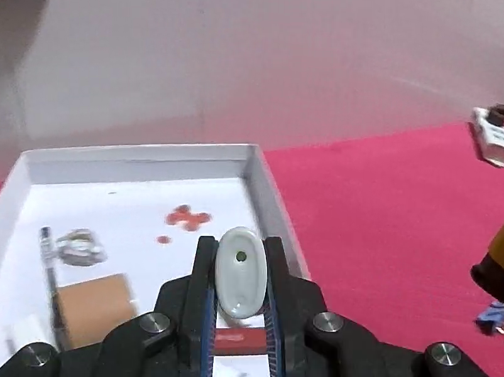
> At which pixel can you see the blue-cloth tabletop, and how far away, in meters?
No blue-cloth tabletop in this image
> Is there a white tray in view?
Yep
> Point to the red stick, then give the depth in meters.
<241, 338>, 0.245 m
